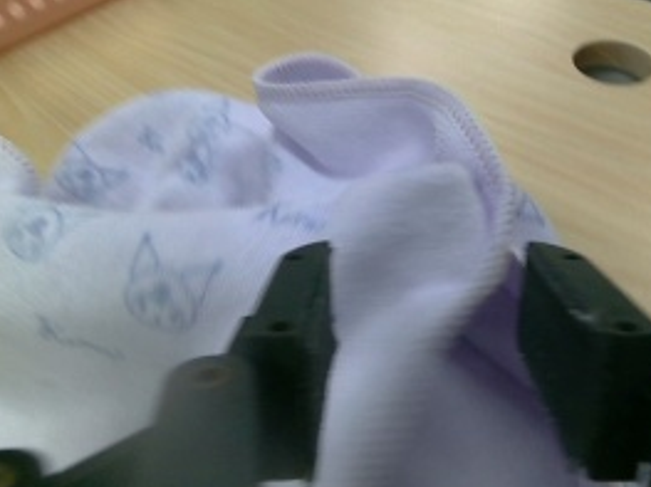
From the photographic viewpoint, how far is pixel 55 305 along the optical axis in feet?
0.665

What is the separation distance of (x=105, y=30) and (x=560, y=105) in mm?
327

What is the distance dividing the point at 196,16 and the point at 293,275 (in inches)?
14.81

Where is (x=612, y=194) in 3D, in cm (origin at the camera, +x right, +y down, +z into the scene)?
(14.1, -2.4, 25.1)

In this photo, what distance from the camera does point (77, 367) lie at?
7.83 inches

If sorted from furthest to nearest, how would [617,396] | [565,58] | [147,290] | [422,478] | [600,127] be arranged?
[565,58], [600,127], [147,290], [422,478], [617,396]

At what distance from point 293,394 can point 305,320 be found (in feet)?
0.034

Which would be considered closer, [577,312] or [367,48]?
[577,312]

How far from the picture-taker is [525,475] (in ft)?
0.554

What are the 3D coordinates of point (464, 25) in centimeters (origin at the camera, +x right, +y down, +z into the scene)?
(9.6, -15.0, 36.3)

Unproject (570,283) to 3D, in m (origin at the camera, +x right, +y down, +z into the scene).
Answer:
(0.038, 0.006, 0.081)

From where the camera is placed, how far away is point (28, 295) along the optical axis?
206 millimetres

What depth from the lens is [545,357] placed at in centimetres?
8.4

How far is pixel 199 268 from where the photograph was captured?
19.4 cm

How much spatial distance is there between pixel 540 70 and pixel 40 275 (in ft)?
0.945

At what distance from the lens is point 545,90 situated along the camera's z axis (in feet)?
1.010

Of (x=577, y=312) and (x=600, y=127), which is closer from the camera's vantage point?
(x=577, y=312)

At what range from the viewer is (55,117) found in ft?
1.146

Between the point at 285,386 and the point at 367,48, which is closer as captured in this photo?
the point at 285,386

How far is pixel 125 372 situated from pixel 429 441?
0.355 ft

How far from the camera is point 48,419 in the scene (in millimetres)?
200

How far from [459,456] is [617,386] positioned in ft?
0.390

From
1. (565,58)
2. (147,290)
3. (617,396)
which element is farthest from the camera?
(565,58)
